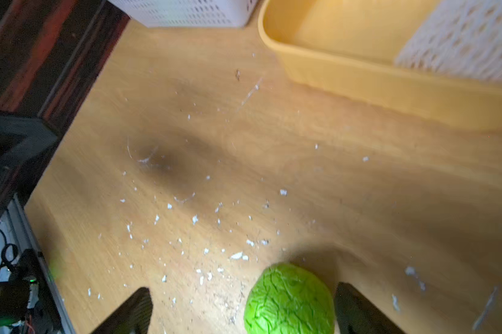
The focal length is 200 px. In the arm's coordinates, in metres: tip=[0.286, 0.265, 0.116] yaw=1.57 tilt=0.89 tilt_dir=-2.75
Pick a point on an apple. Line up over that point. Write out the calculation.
Apple: pixel (290, 314)
Where the gripper would land: (277, 281)
Error right in the picture ≈ 0.010 m
Error up in the picture ≈ -0.017 m
Picture right, in the arm's axes = (cos(yaw), sin(yaw)) = (cos(1.57), sin(1.57)) = (0.001, 1.000)
Picture up, in the arm's axes = (-sin(yaw), cos(yaw)) = (-1.000, 0.001)
Move = error right × picture right + error up × picture up = 0.010 × (0.001, 1.000) + (-0.017) × (-1.000, 0.001) = (0.017, 0.010) m
Goal = tip + move = (0.286, 0.265) + (0.017, 0.010) = (0.303, 0.275) m
Distance to move = √(0.017² + 0.010²) = 0.01972 m
Lined up before moving (within 0.02 m)? 0.01972 < 0.02, so yes
